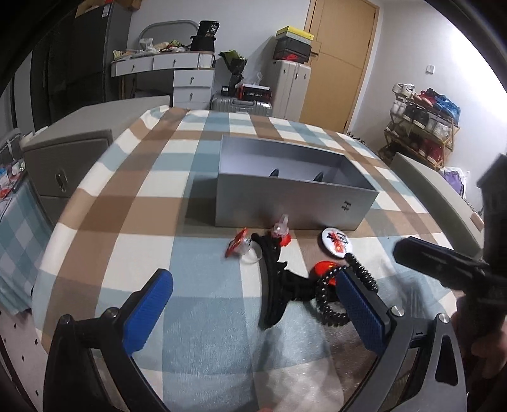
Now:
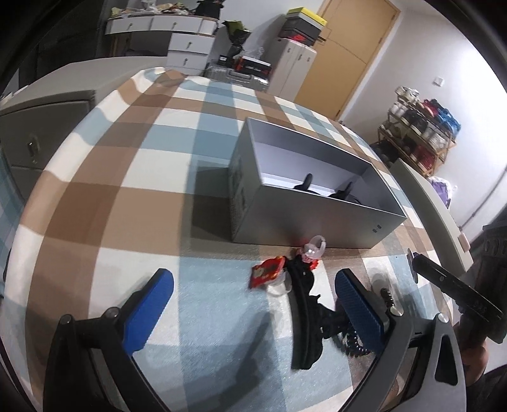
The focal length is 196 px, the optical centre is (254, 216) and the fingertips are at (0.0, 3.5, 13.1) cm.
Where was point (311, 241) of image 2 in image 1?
[280, 220]
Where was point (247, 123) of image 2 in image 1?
[223, 140]
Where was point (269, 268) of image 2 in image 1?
[237, 238]
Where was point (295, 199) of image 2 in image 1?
[256, 184]
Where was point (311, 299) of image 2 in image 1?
[277, 266]
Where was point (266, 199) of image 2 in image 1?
[228, 185]
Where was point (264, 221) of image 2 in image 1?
[235, 205]
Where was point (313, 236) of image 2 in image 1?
[281, 215]
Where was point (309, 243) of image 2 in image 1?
[278, 222]
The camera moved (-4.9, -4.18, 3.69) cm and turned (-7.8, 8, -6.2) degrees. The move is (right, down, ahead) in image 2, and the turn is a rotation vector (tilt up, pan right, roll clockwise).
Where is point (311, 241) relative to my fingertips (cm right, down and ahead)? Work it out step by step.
Match in image 1: (280, 220)
Lens distortion: small
Corrected for the turn = (280, 220) rotated by (7.8, -8, 6.2) degrees = (253, 195)
Parallax in x = 253 - 311 = -58 px
Pixels from centre = 253 - 254 = -1 px
Depth = (focal length * move right - pixels from centre * move ahead) / parallax = (196 * (-4.9) - (-1) * 3.69) / (-58) = (-960.4 - (-3.69)) / (-58) = -956.71 / (-58) = 16.5 cm
Right of the camera ~ 5.0 cm
Down from the camera ~ 2.2 cm
Offset = (right, down, depth) - fingertips = (5.0, 2.2, 16.5) - (0.0, 3.5, 13.1) = (5.0, -1.3, 3.4) cm
Between the fingers? no
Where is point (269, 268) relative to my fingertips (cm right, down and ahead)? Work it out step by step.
Match in image 1: (237, 238)
Lens distortion: small
Corrected for the turn = (237, 238) rotated by (7.8, -8, 6.2) degrees = (208, 208)
Parallax in x = 208 - 269 = -61 px
Pixels from centre = 208 - 254 = -46 px
Depth = (focal length * move right - pixels from centre * move ahead) / parallax = (196 * (-4.9) - (-46) * 3.69) / (-61) = (-960.4 - (-169.74)) / (-61) = -790.66 / (-61) = 13.0 cm
Right of the camera = (x - centre x) * depth / focal length = (269 - 254) * 13.0 / 196 = 1.0 cm
Down from the camera = (y - centre y) * depth / focal length = (268 - 216) * 13.0 / 196 = 3.4 cm
Offset = (right, down, depth) - fingertips = (1.0, 3.4, 13.0) - (0.0, 3.5, 13.1) = (1.0, -0.1, -0.1) cm
Between the fingers? yes
